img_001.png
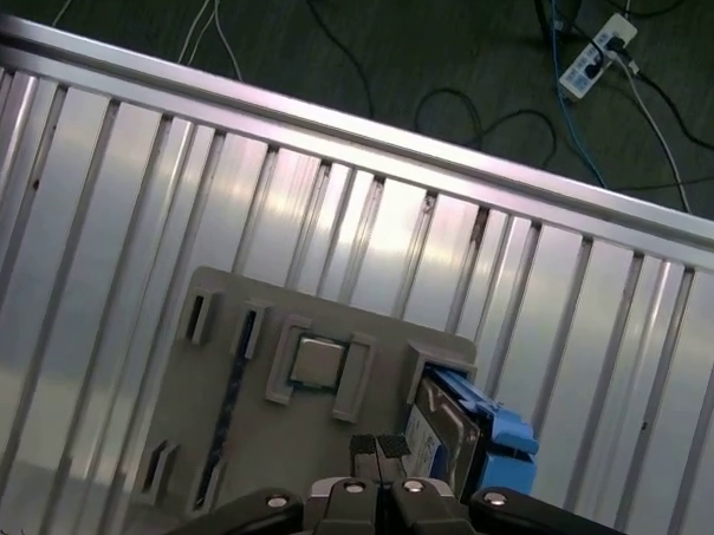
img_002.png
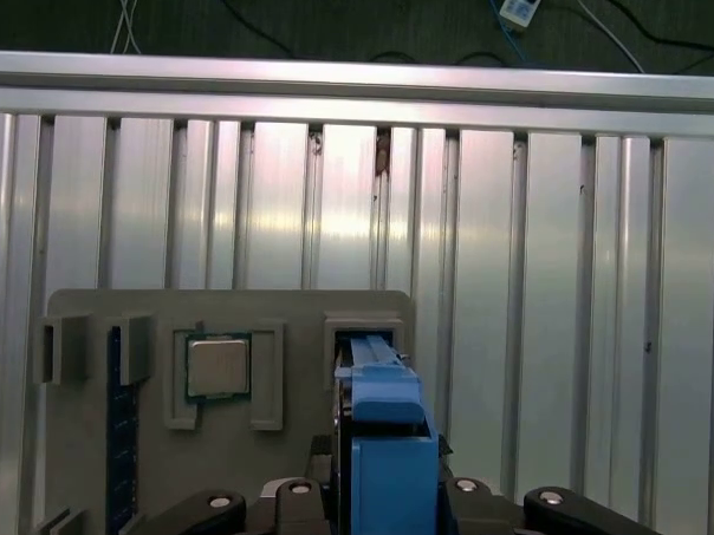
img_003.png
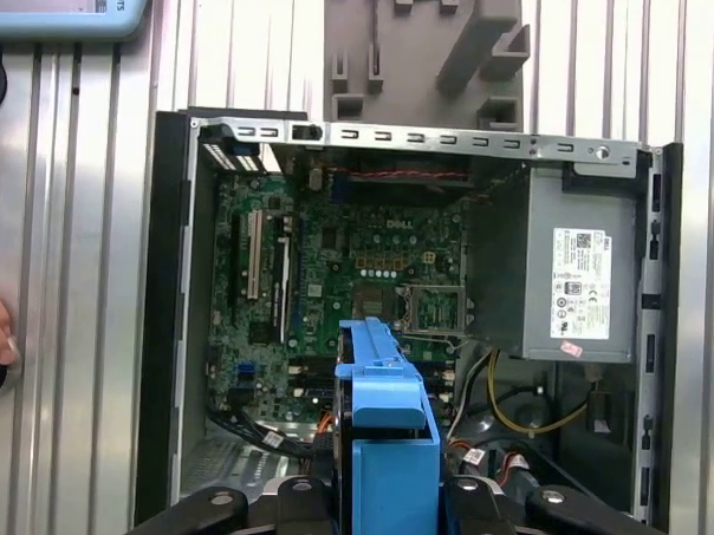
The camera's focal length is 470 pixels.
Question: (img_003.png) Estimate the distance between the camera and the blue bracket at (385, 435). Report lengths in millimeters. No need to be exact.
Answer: 116

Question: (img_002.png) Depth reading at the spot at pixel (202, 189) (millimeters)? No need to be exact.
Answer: 274

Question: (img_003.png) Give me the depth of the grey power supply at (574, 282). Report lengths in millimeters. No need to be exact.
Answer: 333

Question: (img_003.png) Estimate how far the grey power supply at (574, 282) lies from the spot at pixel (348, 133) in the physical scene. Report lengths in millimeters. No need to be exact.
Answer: 189

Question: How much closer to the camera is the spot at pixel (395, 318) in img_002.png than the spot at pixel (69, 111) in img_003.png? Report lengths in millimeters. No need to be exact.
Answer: 215

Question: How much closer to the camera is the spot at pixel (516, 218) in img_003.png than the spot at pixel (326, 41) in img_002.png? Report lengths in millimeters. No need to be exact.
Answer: 777

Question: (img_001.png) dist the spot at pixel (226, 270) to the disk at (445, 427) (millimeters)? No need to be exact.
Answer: 194

